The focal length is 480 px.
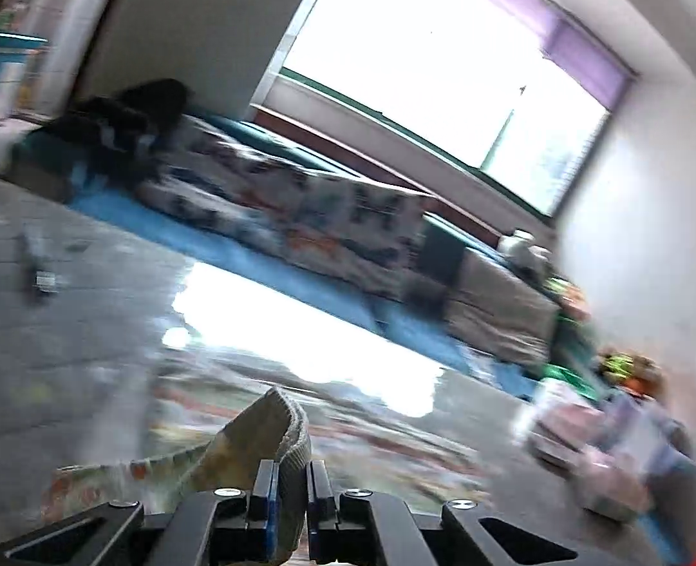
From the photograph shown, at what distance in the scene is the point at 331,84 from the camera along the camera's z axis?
2.761 meters

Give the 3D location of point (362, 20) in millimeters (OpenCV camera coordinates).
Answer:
(132, -1616, 2635)

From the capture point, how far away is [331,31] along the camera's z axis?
2638 mm

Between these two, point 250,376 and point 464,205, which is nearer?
point 250,376

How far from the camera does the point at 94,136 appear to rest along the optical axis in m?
1.287

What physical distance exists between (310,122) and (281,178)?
911 mm

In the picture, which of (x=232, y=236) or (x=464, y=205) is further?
(x=464, y=205)

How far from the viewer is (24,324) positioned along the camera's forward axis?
1.090 ft

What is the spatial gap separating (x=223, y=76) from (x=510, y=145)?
1947 millimetres

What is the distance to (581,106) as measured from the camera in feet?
9.660

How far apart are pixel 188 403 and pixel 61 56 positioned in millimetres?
4222

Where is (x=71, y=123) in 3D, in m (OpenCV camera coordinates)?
(-0.833, -0.533, 1.262)

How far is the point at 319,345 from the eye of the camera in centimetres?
57.5

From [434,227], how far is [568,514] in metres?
1.788

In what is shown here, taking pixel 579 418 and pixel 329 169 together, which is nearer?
pixel 579 418

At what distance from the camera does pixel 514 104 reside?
291.5 cm

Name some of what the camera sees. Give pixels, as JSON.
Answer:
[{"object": "cuff", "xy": [289, 438]}]

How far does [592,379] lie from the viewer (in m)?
2.091
